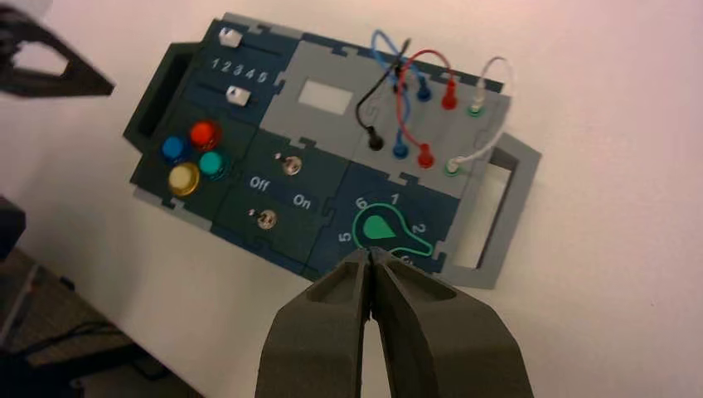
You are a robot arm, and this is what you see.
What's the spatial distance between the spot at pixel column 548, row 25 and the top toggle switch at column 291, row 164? Best guess: 32.7 cm.
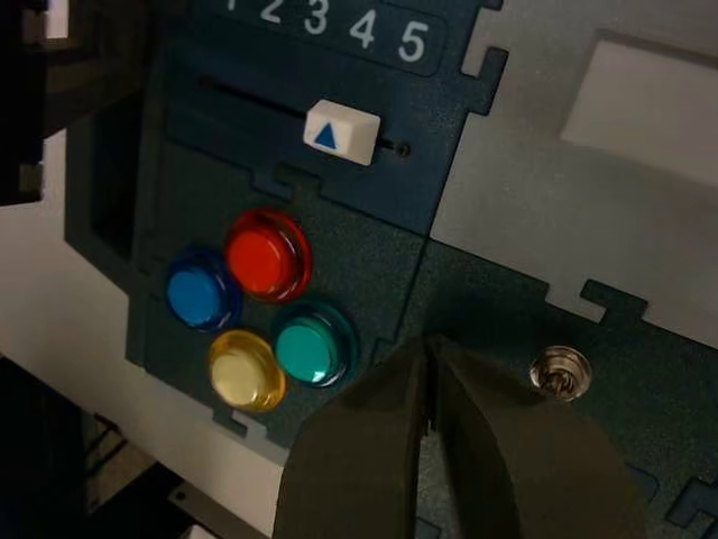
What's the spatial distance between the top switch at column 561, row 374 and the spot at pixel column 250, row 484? Best guess: 26.6 cm.
